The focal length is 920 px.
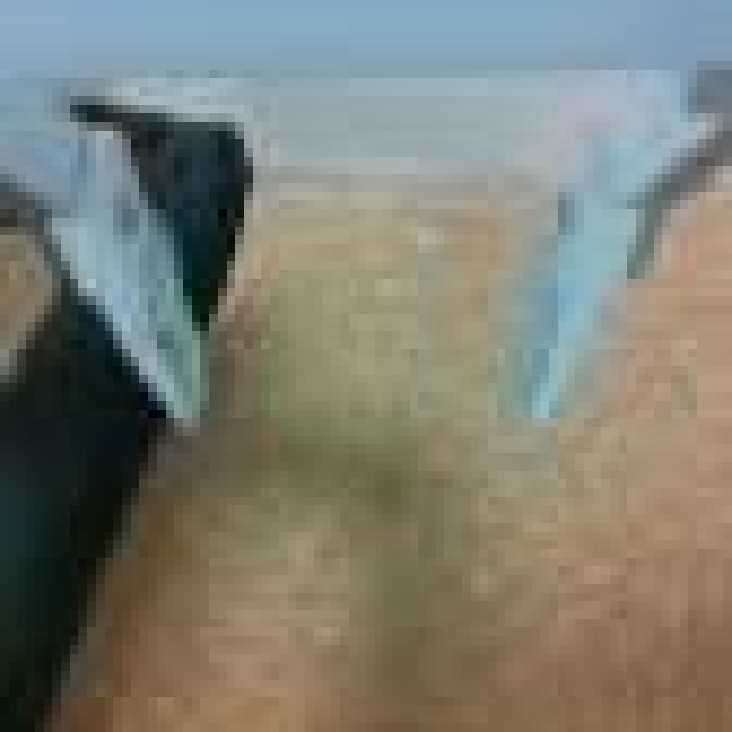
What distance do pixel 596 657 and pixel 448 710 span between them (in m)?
0.048

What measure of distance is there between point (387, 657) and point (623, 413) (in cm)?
12.4

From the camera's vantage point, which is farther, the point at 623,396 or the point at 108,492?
the point at 623,396

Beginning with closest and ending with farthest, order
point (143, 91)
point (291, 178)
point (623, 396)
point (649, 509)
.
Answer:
point (649, 509) < point (623, 396) < point (291, 178) < point (143, 91)

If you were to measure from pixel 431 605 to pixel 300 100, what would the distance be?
289mm

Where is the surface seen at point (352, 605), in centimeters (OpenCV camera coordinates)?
(-0.7, 8.0, 30.6)

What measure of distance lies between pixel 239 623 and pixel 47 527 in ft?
0.264

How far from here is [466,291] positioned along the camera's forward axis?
385 millimetres

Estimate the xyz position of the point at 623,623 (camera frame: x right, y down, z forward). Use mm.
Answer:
(78, 81, 290)

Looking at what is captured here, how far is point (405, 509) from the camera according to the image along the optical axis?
0.325m

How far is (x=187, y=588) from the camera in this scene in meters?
0.318

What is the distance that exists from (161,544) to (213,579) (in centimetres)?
2.6

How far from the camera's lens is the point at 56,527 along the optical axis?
0.257m

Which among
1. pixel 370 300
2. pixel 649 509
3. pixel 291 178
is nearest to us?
pixel 649 509

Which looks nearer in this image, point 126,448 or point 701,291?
point 126,448

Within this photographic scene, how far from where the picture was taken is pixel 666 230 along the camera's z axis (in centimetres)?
39.2

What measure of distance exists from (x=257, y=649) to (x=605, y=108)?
0.302 m

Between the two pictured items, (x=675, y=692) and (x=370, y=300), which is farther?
(x=370, y=300)

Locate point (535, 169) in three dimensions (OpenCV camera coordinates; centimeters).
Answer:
(7.5, -9.2, 42.8)

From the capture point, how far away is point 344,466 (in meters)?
0.340

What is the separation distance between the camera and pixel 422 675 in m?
0.288

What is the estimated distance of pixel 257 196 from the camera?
0.442 m

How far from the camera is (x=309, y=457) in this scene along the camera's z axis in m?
0.345
